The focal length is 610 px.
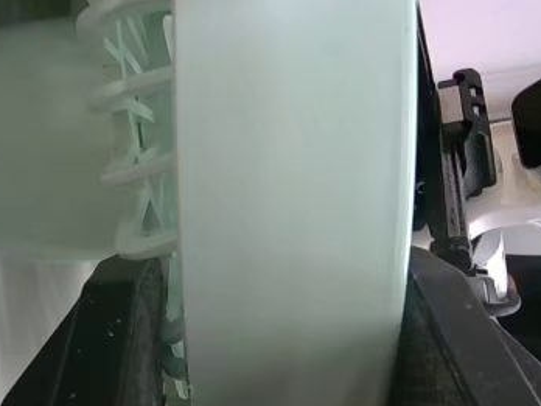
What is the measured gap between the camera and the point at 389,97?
64mm

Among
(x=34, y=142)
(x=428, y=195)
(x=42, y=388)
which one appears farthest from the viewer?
(x=428, y=195)

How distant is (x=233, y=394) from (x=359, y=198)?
0.028 metres

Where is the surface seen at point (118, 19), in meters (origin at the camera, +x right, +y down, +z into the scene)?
(-0.018, -0.022, 0.072)

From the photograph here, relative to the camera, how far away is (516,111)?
0.735 feet

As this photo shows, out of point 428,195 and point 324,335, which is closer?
point 324,335

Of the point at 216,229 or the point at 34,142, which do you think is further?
the point at 34,142

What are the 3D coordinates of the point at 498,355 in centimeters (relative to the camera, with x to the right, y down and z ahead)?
(2.3, 1.6, 6.4)

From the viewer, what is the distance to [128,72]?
7.5cm

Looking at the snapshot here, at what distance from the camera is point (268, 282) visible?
2.59 inches

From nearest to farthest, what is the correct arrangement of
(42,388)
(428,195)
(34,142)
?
(42,388)
(34,142)
(428,195)

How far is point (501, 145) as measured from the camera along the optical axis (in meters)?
0.221

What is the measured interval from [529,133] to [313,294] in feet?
0.569

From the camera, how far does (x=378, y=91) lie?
0.063 metres

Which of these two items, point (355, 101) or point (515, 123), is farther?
point (515, 123)

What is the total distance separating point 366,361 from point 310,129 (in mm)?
27

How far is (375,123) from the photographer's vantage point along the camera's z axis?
6.4 centimetres

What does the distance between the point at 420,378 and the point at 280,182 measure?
0.026 meters

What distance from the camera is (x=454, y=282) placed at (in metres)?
0.076

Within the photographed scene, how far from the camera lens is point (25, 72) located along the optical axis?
4.77 inches

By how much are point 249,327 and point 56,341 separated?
2.1cm

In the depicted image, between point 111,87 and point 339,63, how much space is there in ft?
0.094

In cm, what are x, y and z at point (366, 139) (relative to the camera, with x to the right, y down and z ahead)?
(1.0, -0.7, 6.4)
